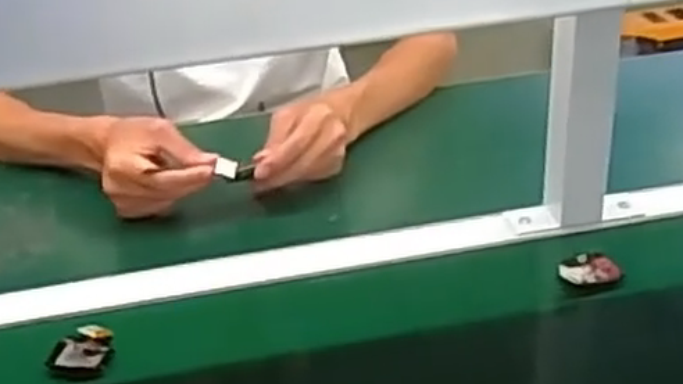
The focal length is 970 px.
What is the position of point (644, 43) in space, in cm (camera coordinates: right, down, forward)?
(77.5, -38.1, 253.6)

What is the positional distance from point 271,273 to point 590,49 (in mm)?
322

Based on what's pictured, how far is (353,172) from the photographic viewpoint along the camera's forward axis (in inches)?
44.56

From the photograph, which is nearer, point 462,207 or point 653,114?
point 462,207

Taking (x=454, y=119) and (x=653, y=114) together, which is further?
(x=653, y=114)

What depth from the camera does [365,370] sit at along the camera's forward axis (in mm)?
1132

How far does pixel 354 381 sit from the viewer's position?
3.728 feet

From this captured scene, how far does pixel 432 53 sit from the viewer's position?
3.554 ft

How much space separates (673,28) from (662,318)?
159.5 cm

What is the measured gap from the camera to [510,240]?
86.0cm

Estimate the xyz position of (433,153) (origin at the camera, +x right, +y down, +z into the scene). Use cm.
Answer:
(10.6, -4.5, 112.6)

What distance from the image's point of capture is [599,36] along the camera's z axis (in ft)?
2.552

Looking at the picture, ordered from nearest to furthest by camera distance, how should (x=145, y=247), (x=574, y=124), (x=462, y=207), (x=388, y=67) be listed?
(x=574, y=124), (x=145, y=247), (x=388, y=67), (x=462, y=207)

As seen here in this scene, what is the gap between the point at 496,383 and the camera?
43.56 inches

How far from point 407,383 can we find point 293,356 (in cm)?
13.4

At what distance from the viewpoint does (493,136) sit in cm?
110.6

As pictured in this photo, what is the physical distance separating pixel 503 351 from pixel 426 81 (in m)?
0.312

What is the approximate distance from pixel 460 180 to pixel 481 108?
0.285 ft

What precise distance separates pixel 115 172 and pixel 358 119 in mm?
260

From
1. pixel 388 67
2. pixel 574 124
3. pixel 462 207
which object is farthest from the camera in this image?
pixel 462 207

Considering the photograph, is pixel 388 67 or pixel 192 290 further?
pixel 388 67

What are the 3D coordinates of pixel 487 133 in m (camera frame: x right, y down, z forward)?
(0.164, -0.066, 1.107)

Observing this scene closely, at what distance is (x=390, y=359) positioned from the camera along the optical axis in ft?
3.711
